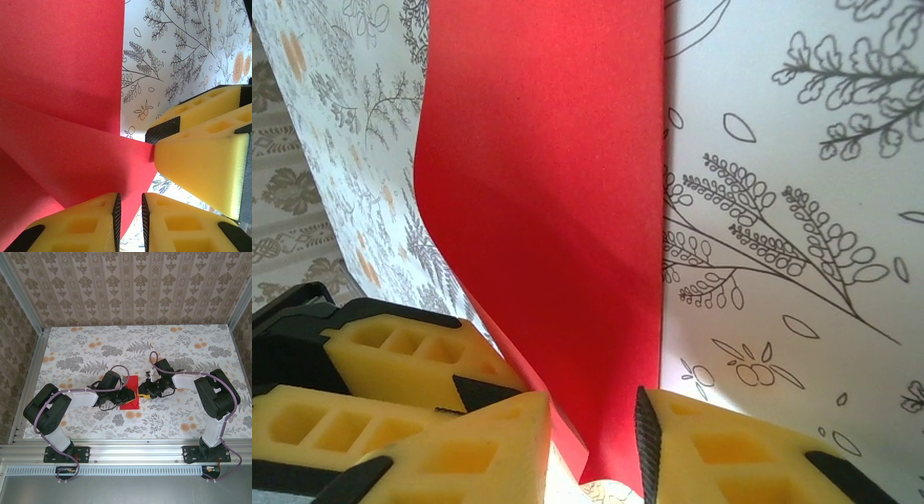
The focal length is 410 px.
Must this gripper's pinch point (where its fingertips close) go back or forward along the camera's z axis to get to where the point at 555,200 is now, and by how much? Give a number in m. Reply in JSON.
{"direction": "forward", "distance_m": 0.021}

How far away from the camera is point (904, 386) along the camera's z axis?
63mm

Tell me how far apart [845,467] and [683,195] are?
0.171 feet

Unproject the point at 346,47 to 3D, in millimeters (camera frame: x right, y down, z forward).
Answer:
(-130, -109, 215)

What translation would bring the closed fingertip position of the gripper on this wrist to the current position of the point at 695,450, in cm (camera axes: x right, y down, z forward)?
(1.5, -0.4, -2.9)

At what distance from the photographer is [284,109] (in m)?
0.535

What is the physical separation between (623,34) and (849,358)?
0.234 ft

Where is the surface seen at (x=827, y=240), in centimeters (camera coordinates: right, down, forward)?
(3.8, -0.2, 6.5)

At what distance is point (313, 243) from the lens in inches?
23.99

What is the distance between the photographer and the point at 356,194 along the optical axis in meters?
0.336

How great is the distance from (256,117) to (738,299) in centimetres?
65.7

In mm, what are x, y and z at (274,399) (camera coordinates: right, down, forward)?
(-77, 36, 99)

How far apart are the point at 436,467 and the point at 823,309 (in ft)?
0.225

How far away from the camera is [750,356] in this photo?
85mm

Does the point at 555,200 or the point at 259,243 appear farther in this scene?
the point at 259,243

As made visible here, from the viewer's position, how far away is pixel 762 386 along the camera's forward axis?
0.278 ft

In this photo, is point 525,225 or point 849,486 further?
point 525,225

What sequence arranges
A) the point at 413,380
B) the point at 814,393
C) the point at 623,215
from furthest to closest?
the point at 413,380 > the point at 623,215 > the point at 814,393

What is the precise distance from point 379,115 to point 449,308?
0.372 ft

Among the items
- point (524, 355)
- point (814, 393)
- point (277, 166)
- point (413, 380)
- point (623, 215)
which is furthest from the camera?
point (277, 166)

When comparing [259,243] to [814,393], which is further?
[259,243]

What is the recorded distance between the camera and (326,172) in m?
0.406

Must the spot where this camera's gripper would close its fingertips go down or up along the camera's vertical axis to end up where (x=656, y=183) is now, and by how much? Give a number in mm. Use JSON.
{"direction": "up", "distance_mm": 50}

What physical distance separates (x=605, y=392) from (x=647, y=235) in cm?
5.9

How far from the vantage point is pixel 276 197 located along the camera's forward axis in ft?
1.840

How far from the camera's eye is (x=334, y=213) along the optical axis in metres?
0.471

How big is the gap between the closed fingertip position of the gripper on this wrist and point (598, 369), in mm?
33
